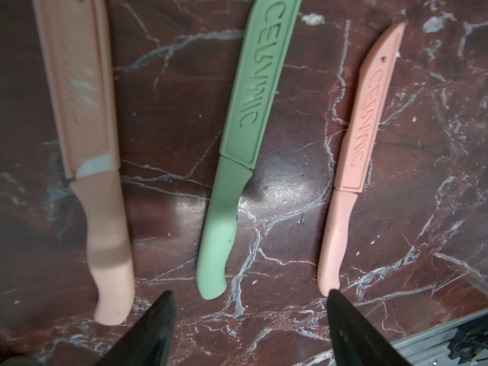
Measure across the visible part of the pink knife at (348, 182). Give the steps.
Physical size ≈ 16.4 cm
Edges: (321, 292), (387, 30)
Size in the image = sqrt((387 - 321)^2 + (292 - 30)^2) = 270 px
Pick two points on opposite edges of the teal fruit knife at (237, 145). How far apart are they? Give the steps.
Physical size ≈ 1.9 cm
Edges: (221, 141), (258, 151)
Size in the image = sqrt((258 - 221)^2 + (151 - 141)^2) = 38 px
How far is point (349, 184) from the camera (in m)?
0.130
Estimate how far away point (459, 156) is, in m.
0.160
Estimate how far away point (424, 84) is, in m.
0.125
